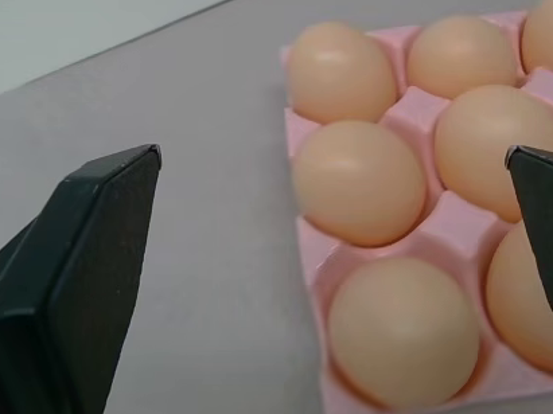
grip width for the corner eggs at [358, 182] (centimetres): 4.0
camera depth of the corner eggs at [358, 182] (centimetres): 15.3
